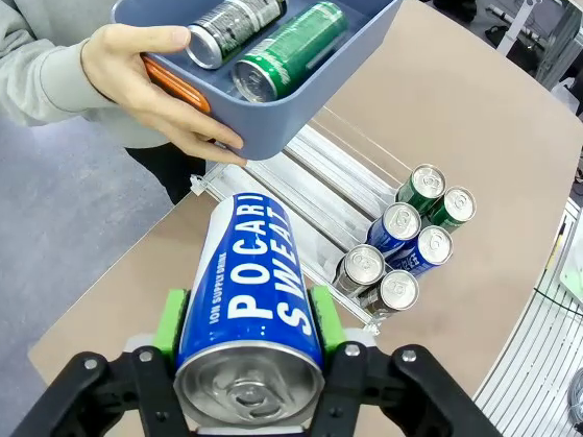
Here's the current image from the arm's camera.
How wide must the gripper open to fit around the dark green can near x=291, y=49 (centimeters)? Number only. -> 4.8
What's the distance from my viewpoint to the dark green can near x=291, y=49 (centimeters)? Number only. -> 32.0
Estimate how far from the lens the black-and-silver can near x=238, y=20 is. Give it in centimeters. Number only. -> 34.4
